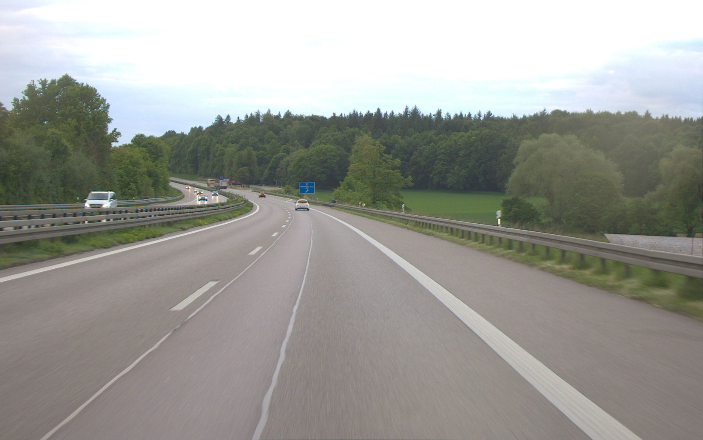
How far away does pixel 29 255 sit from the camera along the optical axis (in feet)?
96.4

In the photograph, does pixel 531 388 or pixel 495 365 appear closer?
pixel 531 388

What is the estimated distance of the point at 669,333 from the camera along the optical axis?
14299 millimetres

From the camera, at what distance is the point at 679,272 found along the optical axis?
2024 centimetres

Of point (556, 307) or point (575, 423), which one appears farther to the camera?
point (556, 307)

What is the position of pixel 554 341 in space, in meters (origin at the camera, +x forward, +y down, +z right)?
(13.43, 1.33, 2.20)

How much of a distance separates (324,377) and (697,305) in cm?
852

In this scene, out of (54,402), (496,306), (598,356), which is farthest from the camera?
(496,306)

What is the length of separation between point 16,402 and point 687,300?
1154 centimetres

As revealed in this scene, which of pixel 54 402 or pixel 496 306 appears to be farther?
pixel 496 306

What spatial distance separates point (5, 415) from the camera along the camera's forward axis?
8661 mm

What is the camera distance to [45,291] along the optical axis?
19.4 m

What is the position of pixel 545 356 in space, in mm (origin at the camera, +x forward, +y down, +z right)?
(12146, 1352, 1899)

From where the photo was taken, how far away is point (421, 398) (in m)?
9.52

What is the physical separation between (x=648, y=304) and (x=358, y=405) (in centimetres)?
1004

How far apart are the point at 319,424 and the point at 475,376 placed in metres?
2.66

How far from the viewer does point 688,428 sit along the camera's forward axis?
8364 mm

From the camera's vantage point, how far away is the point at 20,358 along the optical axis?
1151cm

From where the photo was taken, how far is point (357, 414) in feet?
28.9

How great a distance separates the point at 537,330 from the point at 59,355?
216 inches

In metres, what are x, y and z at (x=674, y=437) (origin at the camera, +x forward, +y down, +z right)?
(8.05, 1.41, 2.09)

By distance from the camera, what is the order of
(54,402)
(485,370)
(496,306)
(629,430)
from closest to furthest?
(629,430)
(54,402)
(485,370)
(496,306)

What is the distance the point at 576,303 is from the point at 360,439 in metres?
11.0
